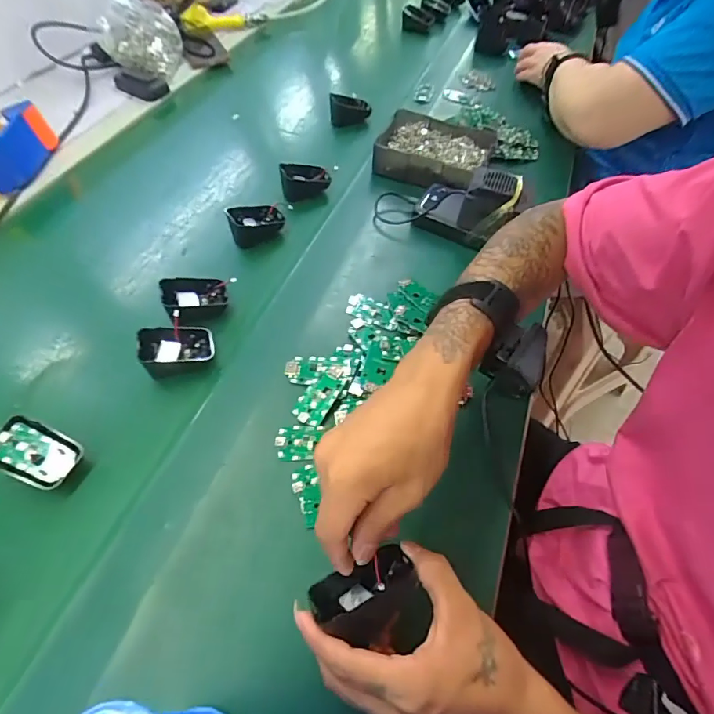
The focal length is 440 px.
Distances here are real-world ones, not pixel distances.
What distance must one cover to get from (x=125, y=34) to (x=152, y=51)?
70 millimetres

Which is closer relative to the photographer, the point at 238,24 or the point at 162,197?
the point at 162,197

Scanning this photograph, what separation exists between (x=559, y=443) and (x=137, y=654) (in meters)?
0.51

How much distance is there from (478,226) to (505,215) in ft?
0.12

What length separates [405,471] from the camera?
0.27 meters

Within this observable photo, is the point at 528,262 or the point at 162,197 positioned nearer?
the point at 528,262

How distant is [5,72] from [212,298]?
33.87 inches

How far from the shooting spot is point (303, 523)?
365 mm

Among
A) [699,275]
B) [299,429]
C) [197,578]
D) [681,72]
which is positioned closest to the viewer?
[699,275]

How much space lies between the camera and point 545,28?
0.96 meters

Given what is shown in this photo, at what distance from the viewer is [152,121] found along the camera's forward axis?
0.79m

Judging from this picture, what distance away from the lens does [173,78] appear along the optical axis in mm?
839

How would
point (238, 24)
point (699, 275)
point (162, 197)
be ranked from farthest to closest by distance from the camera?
point (238, 24)
point (162, 197)
point (699, 275)

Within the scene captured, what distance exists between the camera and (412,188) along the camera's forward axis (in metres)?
0.64

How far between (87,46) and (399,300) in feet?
2.83

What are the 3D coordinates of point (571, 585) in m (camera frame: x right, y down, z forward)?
(0.205, 0.218, 0.422)

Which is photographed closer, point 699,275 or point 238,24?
point 699,275

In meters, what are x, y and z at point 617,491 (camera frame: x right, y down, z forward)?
(0.247, 0.127, 0.419)

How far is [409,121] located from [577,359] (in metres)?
0.61

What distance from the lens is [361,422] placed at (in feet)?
0.91

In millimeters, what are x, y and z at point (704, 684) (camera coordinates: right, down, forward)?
(265, 249, 337)

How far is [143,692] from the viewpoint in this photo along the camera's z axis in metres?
0.30

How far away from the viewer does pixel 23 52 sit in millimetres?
878
